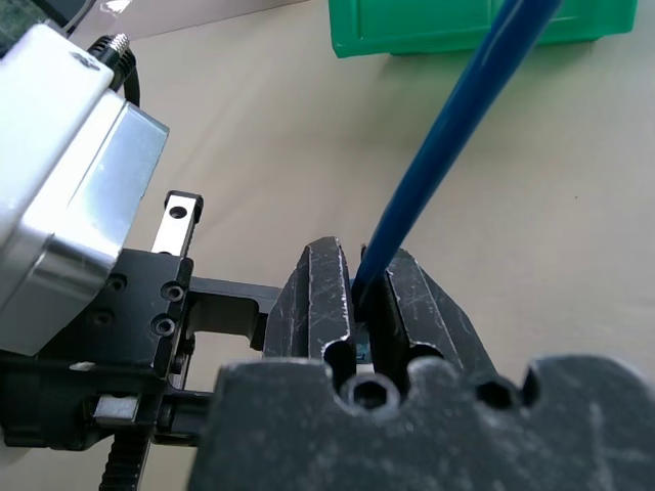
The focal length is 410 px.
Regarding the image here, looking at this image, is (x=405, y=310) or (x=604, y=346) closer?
(x=405, y=310)

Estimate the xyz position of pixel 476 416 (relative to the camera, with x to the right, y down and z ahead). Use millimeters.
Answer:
(18, 20, 46)

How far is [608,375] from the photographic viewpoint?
0.048 meters

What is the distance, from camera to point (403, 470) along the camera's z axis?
4.1 centimetres

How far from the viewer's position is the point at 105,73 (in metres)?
0.079

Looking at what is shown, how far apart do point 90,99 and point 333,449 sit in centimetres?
7.3

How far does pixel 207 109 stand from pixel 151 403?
28.2 cm

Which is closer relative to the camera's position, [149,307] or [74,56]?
[74,56]

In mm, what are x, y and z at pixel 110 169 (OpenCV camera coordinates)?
(-39, -14, 74)

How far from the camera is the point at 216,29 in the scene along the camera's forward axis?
1.332ft

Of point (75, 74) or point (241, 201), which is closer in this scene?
point (75, 74)

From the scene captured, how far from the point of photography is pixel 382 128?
8.83 inches

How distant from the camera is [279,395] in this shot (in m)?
0.051

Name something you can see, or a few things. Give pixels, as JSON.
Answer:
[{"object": "blue cable", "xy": [450, 133]}]

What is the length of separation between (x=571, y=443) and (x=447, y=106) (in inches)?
1.87

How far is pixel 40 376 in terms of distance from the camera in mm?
91

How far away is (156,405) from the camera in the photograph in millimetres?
100

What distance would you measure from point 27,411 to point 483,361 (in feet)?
0.330
